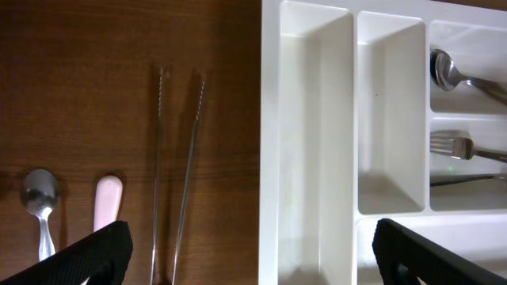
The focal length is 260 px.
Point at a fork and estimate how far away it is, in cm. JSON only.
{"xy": [455, 146], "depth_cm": 30.2}
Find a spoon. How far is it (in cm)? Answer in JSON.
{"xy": [41, 192], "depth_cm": 22.9}
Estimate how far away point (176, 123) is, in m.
0.26
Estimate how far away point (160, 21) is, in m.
0.26
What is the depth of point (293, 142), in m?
0.28
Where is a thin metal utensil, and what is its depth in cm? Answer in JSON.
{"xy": [196, 122], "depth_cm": 26.1}
